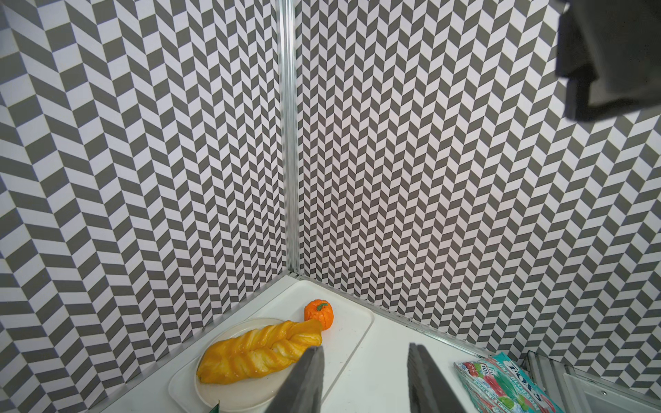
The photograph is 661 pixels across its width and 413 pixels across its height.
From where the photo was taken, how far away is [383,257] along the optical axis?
2.091 ft

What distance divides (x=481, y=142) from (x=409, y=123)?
148 mm

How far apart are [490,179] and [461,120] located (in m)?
0.127

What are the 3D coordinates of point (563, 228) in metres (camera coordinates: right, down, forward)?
(0.421, 0.012, 0.454)

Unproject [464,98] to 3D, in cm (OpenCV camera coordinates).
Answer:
(22.5, -22.5, 45.2)

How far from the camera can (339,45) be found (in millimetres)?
521

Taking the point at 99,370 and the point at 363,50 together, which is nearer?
the point at 99,370

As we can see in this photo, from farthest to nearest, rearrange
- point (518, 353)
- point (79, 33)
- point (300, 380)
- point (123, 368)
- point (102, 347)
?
point (518, 353) → point (123, 368) → point (102, 347) → point (79, 33) → point (300, 380)

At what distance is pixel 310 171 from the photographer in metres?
0.664

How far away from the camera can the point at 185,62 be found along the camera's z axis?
0.389 meters

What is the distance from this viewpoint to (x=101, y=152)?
0.324 metres

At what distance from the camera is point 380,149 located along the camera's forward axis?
550mm

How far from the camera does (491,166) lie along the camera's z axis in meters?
0.469

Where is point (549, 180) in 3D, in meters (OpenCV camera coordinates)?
(0.381, -0.073, 0.440)

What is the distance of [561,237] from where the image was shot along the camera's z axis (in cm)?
46.1

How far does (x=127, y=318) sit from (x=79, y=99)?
0.323 meters

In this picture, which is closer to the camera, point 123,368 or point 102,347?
point 102,347

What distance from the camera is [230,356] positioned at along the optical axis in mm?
440

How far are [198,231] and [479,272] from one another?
2.064 ft

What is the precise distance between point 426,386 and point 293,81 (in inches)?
26.51

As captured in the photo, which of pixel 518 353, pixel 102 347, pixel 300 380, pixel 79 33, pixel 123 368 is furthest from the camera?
pixel 518 353

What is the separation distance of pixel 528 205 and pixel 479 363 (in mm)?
323

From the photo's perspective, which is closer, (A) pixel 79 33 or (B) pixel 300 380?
(B) pixel 300 380
